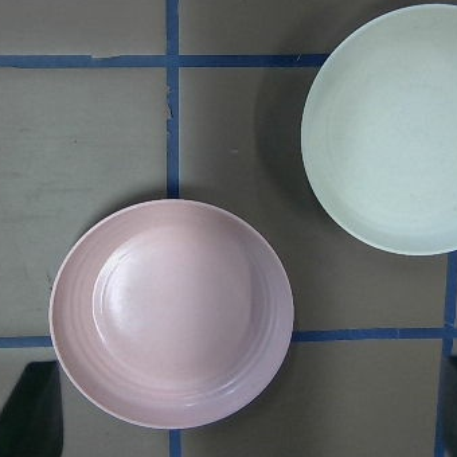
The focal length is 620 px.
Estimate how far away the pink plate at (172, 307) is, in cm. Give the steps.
True span ≈ 20.0 cm
Opposite edges: (50, 314), (292, 314)
Span in pixels = 292 - 50 = 242 px
Distance from the camera = focal length × true span / span in pixels = 620 × 20.0 / 242 = 51.2 cm
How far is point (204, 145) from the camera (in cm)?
51.6
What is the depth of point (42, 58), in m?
0.497
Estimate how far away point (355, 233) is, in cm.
50.5
